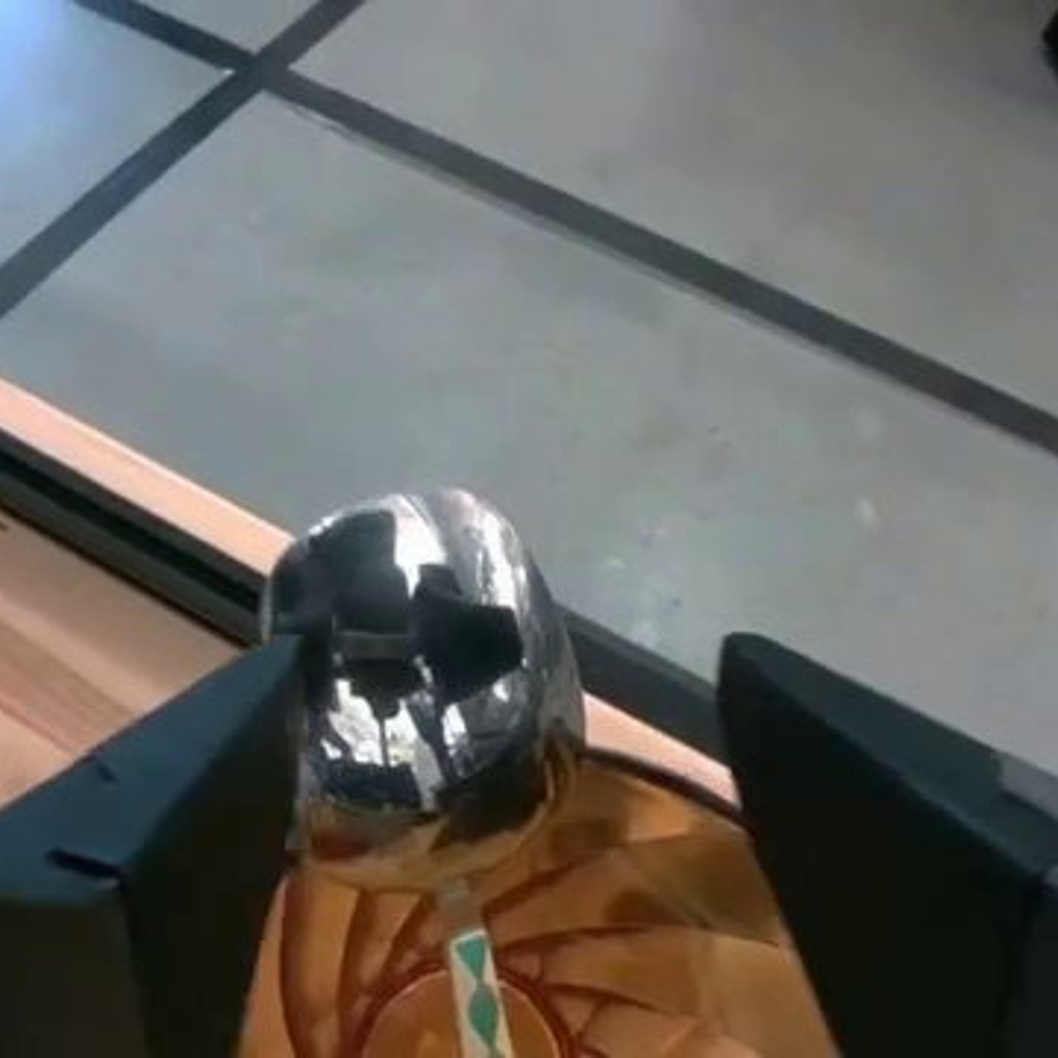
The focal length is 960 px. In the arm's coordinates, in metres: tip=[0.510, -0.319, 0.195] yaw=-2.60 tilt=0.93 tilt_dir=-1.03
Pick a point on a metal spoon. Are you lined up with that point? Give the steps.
Metal spoon: at (415, 692)
Going straight down, the gripper lands at: (534, 726)
Error right in the picture ≈ -0.015 m
Error up in the picture ≈ 0.003 m
Picture right, in the arm's axes = (cos(yaw), sin(yaw)) = (cos(-2.60), sin(-2.60)) = (-0.857, -0.516)
Picture up, in the arm's axes = (-sin(yaw), cos(yaw)) = (0.516, -0.857)
Move = error right × picture right + error up × picture up = -0.015 × (-0.857, -0.516) + 0.003 × (0.516, -0.857) = (0.014, 0.005) m
Goal = tip + move = (0.510, -0.319) + (0.014, 0.005) = (0.524, -0.314) m
Length of the move = √(0.014² + 0.005²) = 0.015 m
Lined up (within 0.02 m)? 0.015 < 0.02, so yes
